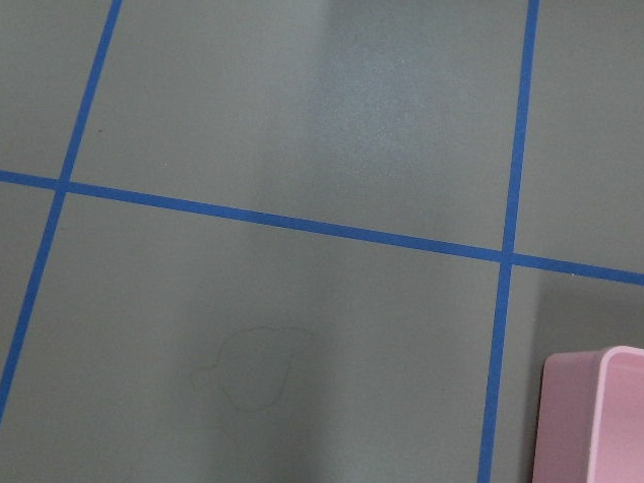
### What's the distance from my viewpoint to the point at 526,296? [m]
0.400 m

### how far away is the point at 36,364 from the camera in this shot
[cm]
40.2 cm

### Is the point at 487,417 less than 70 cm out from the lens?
Yes

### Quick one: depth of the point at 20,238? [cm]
42.1 cm

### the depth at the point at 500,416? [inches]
15.1 in

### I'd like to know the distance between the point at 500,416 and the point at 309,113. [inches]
12.2 in

